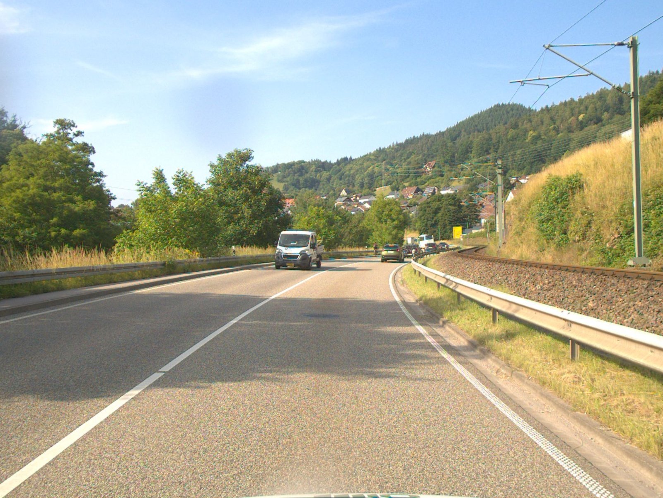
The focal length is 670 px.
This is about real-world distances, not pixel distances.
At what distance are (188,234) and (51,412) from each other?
30682 millimetres

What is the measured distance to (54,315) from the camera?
13.2 m

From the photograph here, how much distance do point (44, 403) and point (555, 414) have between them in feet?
15.9

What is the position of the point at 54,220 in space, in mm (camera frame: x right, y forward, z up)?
(-19592, 47386, 1927)

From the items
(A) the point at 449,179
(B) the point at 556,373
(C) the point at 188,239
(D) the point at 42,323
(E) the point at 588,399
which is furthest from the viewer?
(A) the point at 449,179

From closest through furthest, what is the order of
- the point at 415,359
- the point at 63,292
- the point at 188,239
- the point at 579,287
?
the point at 415,359
the point at 579,287
the point at 63,292
the point at 188,239

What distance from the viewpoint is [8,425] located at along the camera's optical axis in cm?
557

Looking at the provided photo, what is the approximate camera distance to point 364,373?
321 inches

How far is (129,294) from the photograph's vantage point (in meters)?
18.6

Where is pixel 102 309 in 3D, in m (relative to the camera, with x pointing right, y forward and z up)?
(-5.01, 14.67, -1.26)

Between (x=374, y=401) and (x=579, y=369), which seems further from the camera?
(x=579, y=369)

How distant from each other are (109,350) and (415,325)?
20.2ft

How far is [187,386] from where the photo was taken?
726 centimetres

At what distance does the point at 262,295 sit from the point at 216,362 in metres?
11.3

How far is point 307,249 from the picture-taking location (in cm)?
3920

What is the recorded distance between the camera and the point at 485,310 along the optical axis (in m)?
13.7

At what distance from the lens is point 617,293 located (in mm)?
12985

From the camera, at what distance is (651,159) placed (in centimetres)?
2906

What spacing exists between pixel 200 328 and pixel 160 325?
821 millimetres

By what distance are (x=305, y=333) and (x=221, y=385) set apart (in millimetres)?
4520

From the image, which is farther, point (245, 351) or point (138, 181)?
point (138, 181)

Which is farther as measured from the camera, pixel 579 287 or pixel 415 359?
pixel 579 287

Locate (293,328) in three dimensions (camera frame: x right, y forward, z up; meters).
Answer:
(-0.70, 12.32, -1.39)
